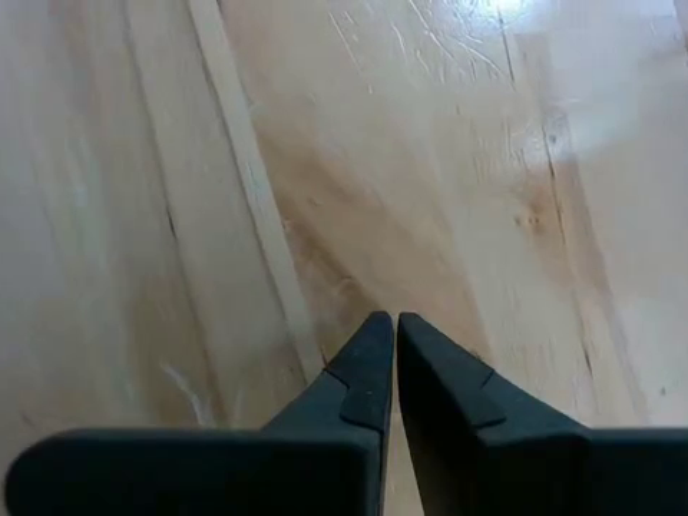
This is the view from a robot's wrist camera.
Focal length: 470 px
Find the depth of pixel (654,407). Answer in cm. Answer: Maybe 14.4 cm.
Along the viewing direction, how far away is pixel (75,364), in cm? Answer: It's 9.1 cm away.
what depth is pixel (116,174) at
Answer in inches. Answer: Approximately 3.9 in.
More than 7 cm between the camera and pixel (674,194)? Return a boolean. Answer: True
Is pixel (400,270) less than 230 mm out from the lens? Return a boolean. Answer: True
